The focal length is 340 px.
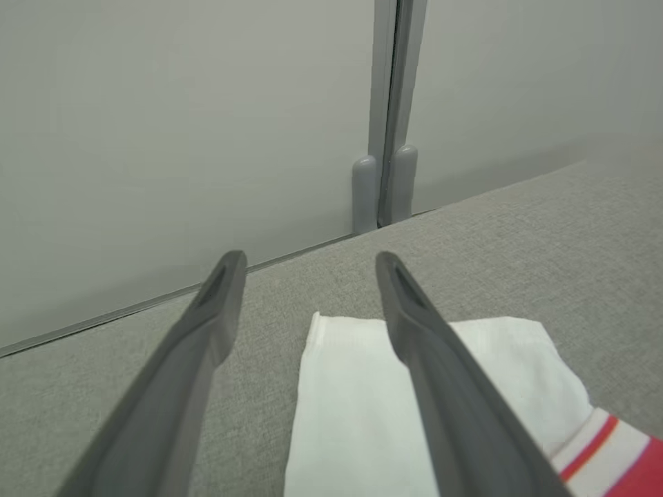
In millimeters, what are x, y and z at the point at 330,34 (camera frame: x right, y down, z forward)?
(-1, -231, 355)

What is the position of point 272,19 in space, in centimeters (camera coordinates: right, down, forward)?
(-5.9, -22.9, 32.7)

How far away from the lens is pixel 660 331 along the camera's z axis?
0.549 ft

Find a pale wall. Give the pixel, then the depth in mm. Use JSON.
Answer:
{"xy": [87, 138], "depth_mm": 350}

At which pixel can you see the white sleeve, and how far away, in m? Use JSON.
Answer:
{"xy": [356, 414], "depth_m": 0.153}

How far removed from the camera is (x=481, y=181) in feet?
2.014

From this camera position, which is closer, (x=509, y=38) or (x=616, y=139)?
(x=509, y=38)

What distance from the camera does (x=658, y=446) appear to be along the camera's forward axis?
13.0cm

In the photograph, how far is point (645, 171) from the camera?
26.7cm

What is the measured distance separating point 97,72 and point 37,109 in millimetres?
72

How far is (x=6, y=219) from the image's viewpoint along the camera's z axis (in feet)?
1.257

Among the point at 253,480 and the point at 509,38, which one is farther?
the point at 509,38

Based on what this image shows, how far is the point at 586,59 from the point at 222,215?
0.583 meters

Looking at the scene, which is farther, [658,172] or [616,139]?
[616,139]

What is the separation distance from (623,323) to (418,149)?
390 millimetres

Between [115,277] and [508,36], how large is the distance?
642 millimetres

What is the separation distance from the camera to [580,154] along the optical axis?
0.643 meters

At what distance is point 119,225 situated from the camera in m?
0.439

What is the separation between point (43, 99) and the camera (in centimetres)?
30.9
